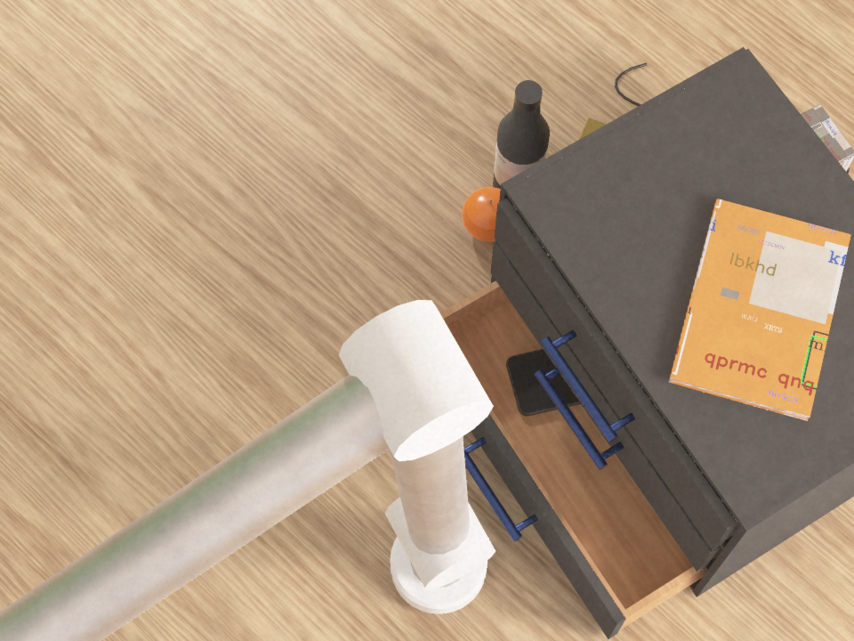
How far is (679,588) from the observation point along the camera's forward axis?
1774 mm

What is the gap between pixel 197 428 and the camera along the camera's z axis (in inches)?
74.05

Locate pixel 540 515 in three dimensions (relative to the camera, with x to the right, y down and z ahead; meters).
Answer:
(0.123, 0.212, 1.766)

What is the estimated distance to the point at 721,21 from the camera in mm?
2082

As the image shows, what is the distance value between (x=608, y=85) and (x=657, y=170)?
1.328 feet

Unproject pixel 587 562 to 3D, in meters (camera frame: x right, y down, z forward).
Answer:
(0.171, 0.257, 1.728)

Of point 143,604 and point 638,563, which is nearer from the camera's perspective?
point 143,604

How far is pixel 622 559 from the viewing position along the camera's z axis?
1815mm

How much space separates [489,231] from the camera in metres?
1.925

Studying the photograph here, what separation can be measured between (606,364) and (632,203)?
0.170 metres

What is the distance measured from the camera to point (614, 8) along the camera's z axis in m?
2.089

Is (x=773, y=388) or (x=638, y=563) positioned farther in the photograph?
(x=638, y=563)

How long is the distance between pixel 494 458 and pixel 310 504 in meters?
0.216

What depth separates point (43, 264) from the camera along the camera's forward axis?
76.99 inches

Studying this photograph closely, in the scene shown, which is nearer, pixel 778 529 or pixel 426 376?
pixel 426 376

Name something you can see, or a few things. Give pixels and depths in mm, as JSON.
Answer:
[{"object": "book", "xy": [761, 310], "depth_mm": 1601}]

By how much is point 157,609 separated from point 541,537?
434 millimetres

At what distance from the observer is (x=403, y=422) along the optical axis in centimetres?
115.5
